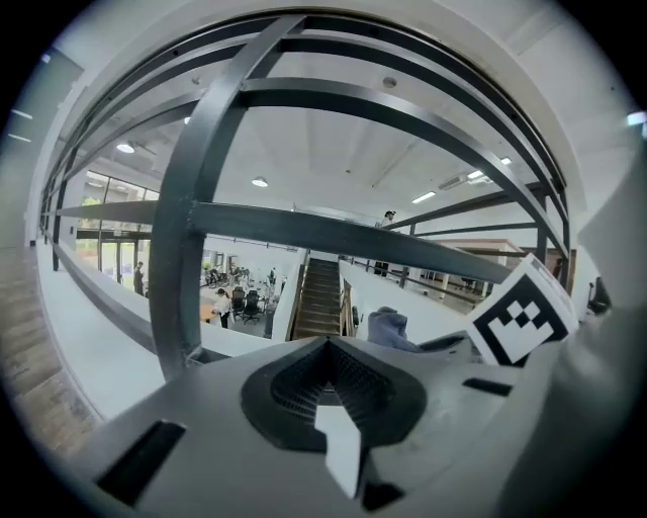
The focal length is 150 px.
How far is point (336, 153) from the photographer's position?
14.715ft

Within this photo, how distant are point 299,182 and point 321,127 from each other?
9.285 ft

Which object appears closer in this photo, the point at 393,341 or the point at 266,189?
the point at 393,341

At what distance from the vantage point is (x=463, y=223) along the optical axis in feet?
13.946

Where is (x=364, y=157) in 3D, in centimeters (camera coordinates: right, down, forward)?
(122.8, -340.6, 438.8)

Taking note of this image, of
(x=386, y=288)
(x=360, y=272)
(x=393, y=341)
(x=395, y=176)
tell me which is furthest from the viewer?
(x=395, y=176)

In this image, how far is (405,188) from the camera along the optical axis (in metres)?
5.426

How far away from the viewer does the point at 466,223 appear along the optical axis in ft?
13.531

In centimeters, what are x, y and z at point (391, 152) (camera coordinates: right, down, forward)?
(192.1, -323.3, 378.4)

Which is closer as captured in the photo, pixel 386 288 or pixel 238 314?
pixel 386 288

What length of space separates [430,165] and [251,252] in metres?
7.172

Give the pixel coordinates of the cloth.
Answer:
[392,330]

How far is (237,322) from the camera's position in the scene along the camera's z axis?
4.920 metres

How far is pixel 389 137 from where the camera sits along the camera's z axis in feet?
10.485

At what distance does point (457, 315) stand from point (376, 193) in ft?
20.666

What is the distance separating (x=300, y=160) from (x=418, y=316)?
6.134 metres

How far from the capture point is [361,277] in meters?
3.232

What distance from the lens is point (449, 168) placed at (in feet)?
11.011
